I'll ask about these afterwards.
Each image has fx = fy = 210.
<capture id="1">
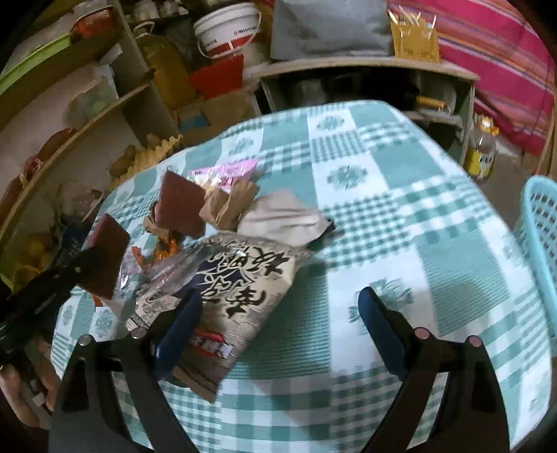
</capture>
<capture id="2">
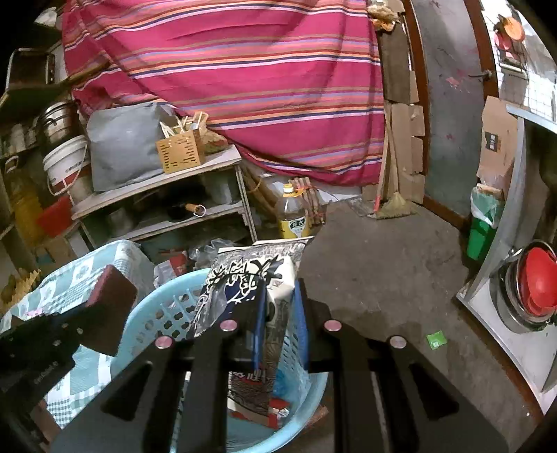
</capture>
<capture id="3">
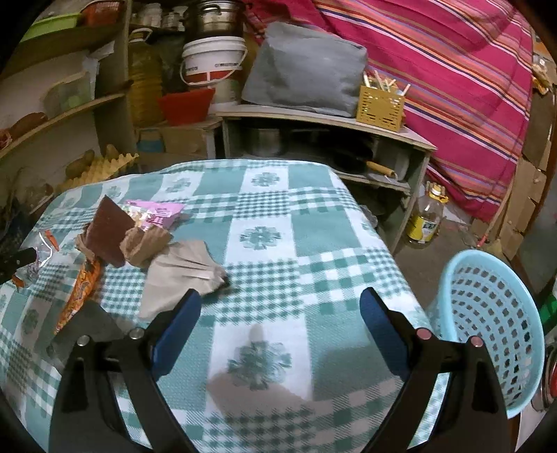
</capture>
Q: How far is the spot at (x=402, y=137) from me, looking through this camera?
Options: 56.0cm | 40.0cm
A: 56.0cm
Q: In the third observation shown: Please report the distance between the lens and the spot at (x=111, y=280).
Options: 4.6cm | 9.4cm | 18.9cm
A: 18.9cm
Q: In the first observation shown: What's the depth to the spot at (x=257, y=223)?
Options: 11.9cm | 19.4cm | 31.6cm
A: 19.4cm
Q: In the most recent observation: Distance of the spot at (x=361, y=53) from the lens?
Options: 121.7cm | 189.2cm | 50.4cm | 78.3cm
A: 50.4cm
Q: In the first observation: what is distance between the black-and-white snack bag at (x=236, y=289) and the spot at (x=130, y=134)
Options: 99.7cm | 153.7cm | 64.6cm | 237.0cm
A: 99.7cm
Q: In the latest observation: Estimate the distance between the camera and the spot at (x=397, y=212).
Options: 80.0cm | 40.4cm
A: 80.0cm
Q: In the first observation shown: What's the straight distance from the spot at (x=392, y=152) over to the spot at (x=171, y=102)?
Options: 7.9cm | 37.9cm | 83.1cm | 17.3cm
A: 83.1cm
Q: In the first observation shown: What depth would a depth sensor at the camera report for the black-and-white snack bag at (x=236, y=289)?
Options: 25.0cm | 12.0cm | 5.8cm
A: 12.0cm
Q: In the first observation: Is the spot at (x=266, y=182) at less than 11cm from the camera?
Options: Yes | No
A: No
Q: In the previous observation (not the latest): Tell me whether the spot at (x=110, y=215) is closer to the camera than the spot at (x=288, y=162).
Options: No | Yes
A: Yes
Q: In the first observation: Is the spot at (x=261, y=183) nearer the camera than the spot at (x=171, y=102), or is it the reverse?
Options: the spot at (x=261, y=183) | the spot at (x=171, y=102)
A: the spot at (x=261, y=183)
